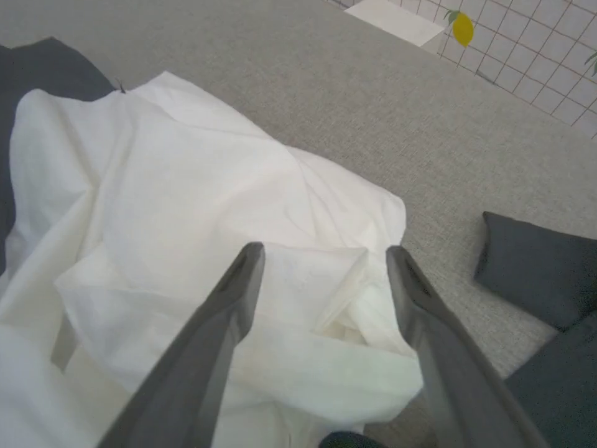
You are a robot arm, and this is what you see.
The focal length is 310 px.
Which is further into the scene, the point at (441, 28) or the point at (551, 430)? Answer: the point at (441, 28)
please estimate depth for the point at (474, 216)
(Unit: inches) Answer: 7.4 inches
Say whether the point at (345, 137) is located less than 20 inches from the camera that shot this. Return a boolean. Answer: true
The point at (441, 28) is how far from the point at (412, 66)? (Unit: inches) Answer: 21.6 inches
